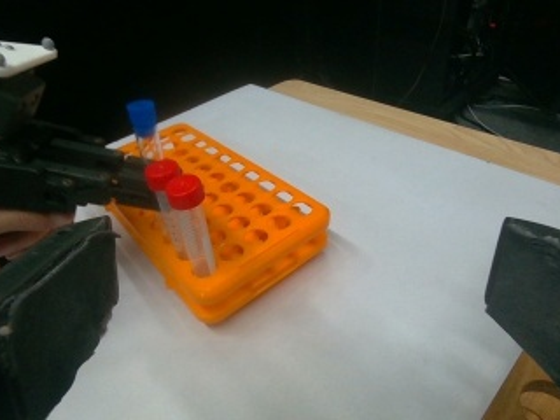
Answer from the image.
Prompt: How long would a straight line from the orange rack located at 268,223 to the blue cap located at 142,112 be (cm)? No need to be exact. Return JSON.
Response: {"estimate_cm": 12}

Prompt: Is the red-capped test tube located at 184,189 more than 3 centimeters in width? Return JSON.
Response: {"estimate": false}

Prompt: If I'm looking through this camera, how far away is the blue cap located at 142,112 (cm)? No need to be exact. Return JSON.
Response: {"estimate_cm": 24}

Prompt: Of the two, the orange rack located at 268,223 and the red-capped test tube located at 184,189, which one is farther back? Return JSON.
Response: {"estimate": "orange rack"}

